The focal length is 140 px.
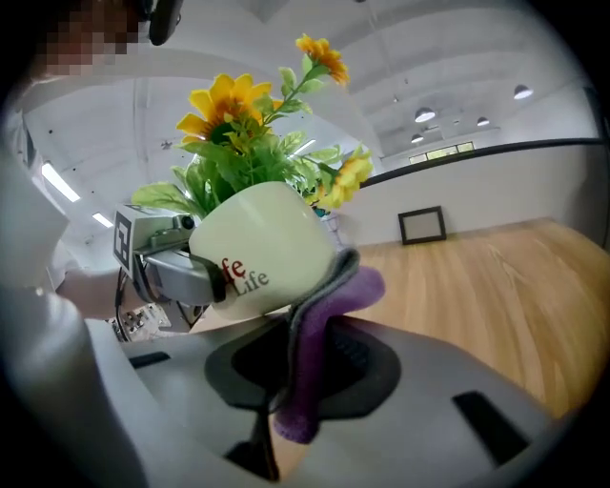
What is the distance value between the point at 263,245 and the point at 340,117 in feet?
9.805

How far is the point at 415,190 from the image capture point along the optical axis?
0.399 meters

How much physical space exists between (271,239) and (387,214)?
532 mm

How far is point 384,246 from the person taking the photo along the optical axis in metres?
0.504

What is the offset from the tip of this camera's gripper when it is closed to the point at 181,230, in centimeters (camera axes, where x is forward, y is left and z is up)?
(3.5, 14.2, 6.5)

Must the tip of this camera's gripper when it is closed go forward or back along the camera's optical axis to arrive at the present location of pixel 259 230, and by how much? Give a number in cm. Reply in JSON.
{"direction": "back", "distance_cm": 2.7}

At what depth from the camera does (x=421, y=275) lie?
0.280 m

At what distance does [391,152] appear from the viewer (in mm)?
4621

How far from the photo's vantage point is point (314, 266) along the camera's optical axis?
8.8 cm

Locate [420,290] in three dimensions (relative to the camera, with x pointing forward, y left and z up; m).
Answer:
(0.244, -0.244, -0.105)

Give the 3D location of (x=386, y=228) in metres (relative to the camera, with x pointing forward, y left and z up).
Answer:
(0.508, -0.316, 0.047)

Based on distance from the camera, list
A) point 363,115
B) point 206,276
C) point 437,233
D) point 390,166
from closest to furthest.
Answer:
point 206,276 < point 437,233 < point 363,115 < point 390,166

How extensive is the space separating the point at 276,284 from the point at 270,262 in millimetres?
14

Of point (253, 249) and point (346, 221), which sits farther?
point (346, 221)

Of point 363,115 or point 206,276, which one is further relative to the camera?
point 363,115

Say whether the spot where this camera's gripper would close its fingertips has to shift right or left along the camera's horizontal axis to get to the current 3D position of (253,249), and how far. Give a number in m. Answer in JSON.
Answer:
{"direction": "left", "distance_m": 0.022}

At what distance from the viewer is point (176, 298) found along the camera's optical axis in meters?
0.078

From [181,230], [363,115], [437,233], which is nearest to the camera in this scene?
[181,230]

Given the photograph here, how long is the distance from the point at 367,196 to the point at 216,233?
543mm

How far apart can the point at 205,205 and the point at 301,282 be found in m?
0.087

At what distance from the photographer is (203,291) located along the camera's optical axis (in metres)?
0.071

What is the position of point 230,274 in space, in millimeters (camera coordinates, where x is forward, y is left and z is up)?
(81, 46, -21)

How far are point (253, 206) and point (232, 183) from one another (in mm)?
28

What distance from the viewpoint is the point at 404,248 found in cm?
42.9

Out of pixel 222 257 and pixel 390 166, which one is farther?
pixel 390 166

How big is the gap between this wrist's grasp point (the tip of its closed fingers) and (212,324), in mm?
468

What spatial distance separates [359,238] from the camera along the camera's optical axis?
591 mm
